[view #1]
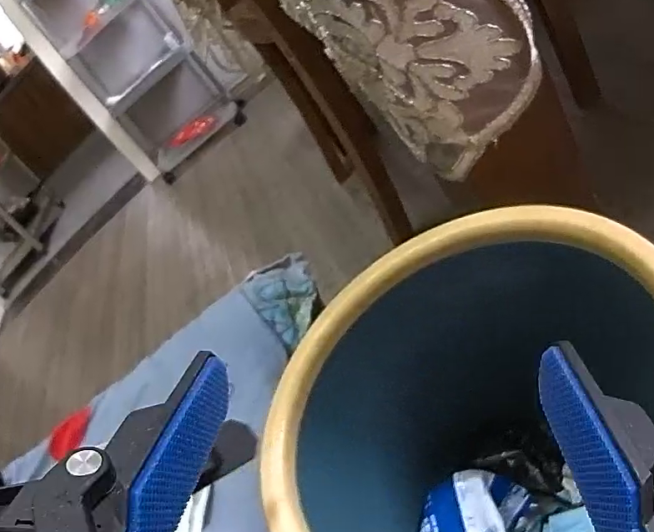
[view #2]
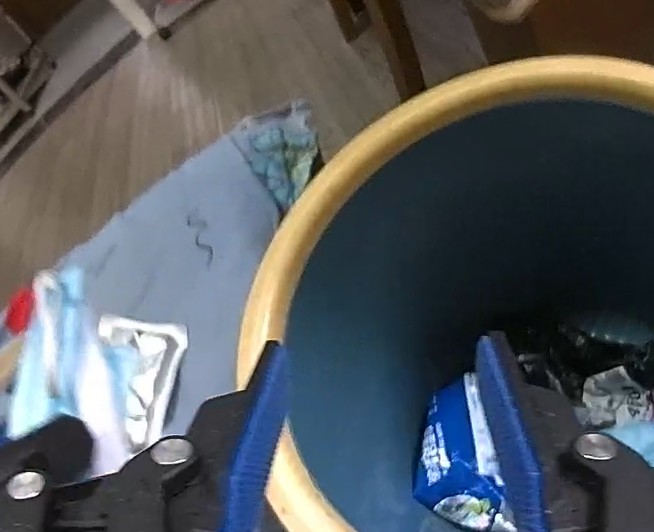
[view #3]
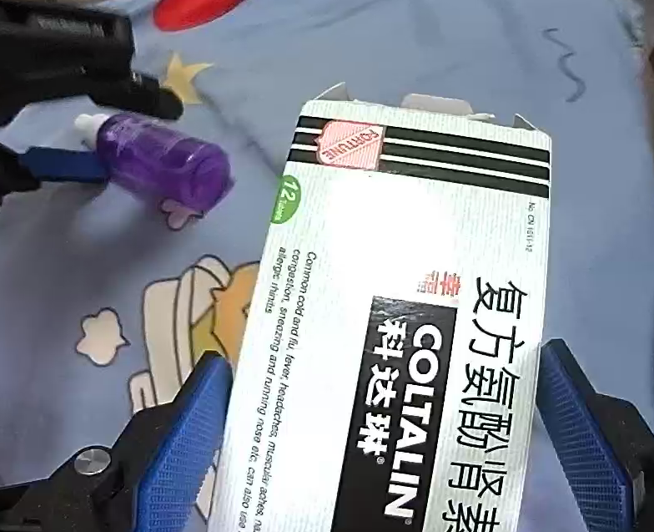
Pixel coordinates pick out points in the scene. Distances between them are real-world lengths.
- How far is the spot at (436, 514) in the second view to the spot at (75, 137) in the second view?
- Approx. 153.0 centimetres
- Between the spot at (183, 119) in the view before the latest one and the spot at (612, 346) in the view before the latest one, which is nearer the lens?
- The spot at (612, 346) in the view before the latest one
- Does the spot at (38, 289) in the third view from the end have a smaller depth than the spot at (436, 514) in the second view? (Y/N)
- N
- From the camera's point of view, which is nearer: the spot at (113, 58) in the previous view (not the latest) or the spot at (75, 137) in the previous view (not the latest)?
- The spot at (75, 137) in the previous view (not the latest)
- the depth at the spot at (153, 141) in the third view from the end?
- Approx. 170.2 centimetres
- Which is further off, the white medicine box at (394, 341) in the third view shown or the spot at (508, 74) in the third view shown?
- The spot at (508, 74) in the third view shown
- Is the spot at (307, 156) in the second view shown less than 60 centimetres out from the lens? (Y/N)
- Y
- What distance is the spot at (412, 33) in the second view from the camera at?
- Approx. 78.0 centimetres
